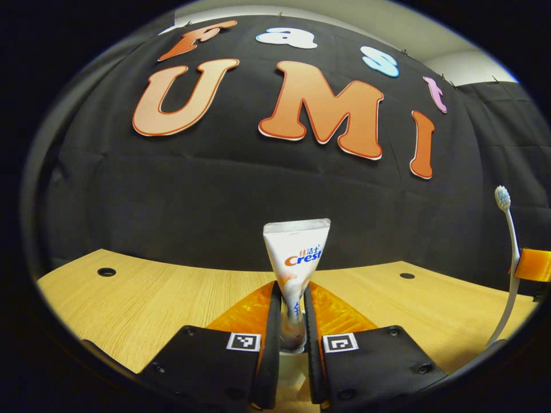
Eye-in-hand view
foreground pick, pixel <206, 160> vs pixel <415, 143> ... pixel <206, 160>
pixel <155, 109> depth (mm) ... 394
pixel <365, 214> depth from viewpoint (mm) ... 518
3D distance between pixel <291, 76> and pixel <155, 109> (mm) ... 434
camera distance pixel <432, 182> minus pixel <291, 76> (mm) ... 113
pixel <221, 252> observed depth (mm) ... 471
